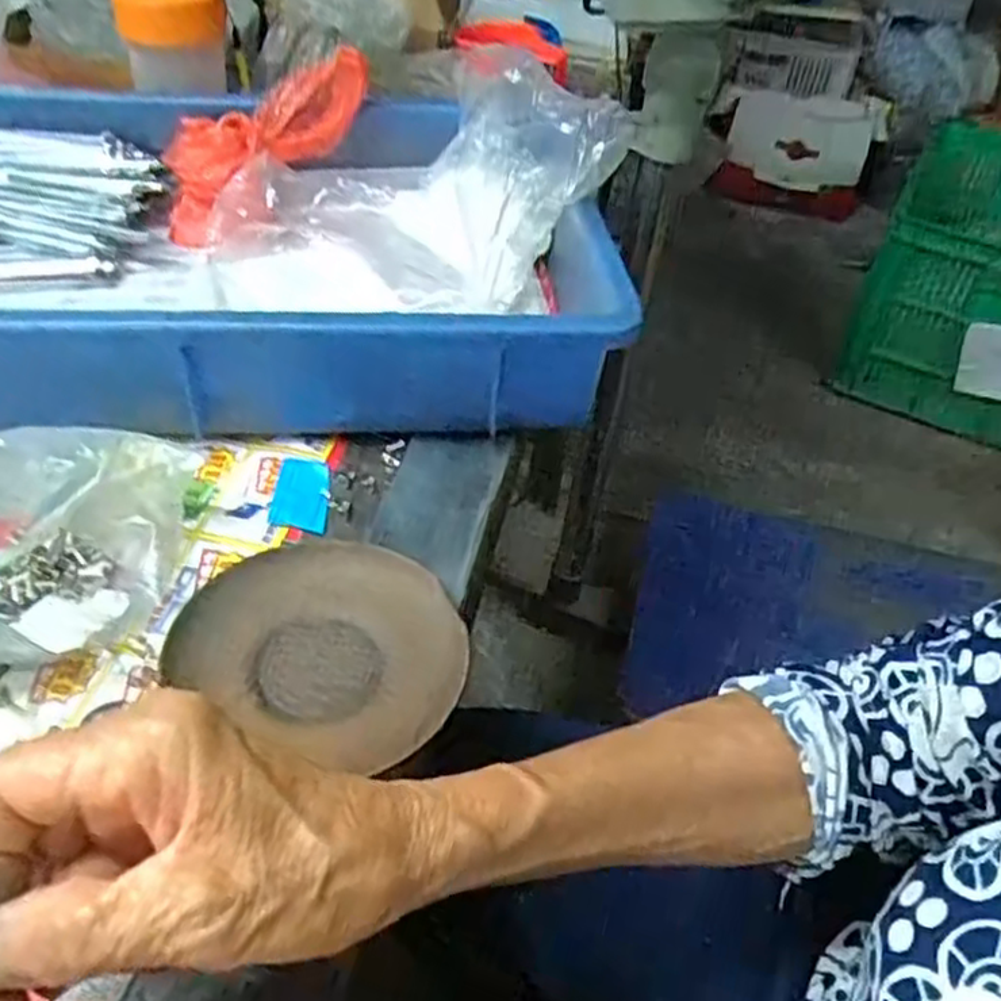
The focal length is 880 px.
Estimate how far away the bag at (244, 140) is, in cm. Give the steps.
Edge pixels: (355, 49), (173, 242)
Actual span ≈ 17.5 cm
Span in pixels = √((355 − 173)² + (242 − 49)²) = 265 px
Distance = focal length × actual span / span in pixels = 880 × 17.5 / 265 = 58.1 cm
